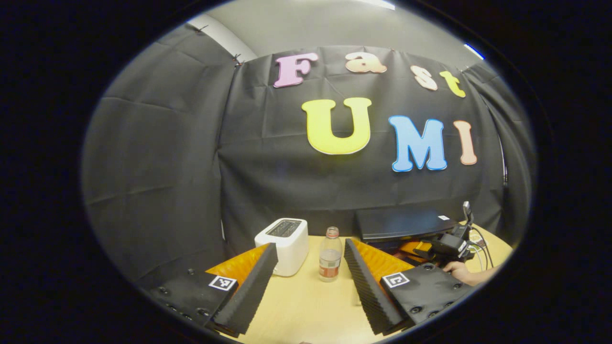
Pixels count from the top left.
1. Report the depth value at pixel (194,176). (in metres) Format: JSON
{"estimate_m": 0.59}
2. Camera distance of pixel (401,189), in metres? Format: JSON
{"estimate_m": 0.66}
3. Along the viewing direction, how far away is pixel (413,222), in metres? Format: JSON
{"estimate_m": 0.39}
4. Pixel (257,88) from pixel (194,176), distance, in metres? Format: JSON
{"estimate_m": 0.69}
